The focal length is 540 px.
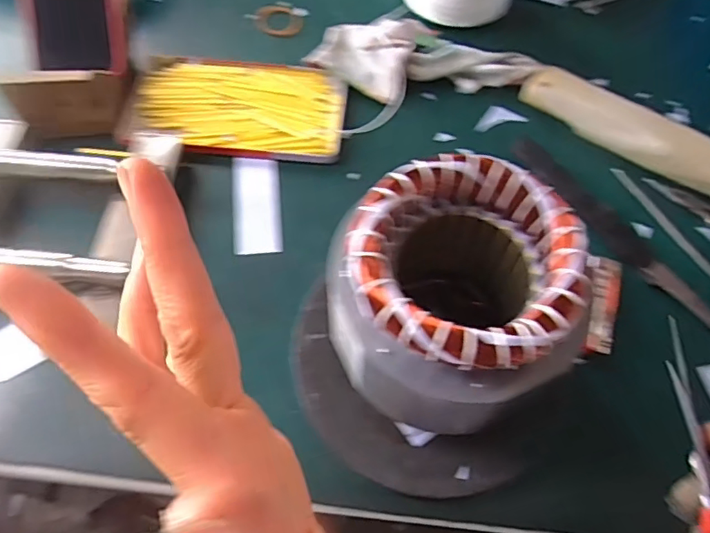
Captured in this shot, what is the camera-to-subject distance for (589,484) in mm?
372

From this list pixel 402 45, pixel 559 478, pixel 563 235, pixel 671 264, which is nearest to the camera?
pixel 563 235

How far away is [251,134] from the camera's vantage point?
19.75 inches

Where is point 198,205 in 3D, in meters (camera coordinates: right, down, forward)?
(-0.136, -0.053, 0.472)

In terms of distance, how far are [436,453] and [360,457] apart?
1.99 inches

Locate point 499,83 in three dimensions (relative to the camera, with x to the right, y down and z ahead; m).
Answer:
(0.143, -0.180, 0.535)

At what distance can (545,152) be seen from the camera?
49.6 centimetres

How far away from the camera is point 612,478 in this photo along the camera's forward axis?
37.8 cm

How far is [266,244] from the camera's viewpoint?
45.0cm

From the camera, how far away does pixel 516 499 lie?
1.178ft

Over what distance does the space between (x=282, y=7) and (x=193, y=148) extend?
0.744ft

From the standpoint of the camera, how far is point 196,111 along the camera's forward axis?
0.519m

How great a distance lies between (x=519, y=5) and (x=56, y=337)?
0.625 m

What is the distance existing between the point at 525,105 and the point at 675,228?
0.574 ft

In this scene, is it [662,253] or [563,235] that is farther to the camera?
[662,253]

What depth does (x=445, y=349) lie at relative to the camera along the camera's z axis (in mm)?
265

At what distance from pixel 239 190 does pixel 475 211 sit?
227mm

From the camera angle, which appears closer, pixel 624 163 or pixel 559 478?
pixel 559 478

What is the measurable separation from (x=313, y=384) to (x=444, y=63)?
0.335 metres

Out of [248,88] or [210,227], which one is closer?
[210,227]

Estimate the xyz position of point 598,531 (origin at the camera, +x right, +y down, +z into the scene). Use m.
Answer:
(0.157, 0.171, 0.350)

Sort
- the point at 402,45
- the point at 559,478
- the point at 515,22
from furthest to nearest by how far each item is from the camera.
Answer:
the point at 515,22, the point at 402,45, the point at 559,478

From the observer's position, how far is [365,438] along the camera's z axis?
1.210ft
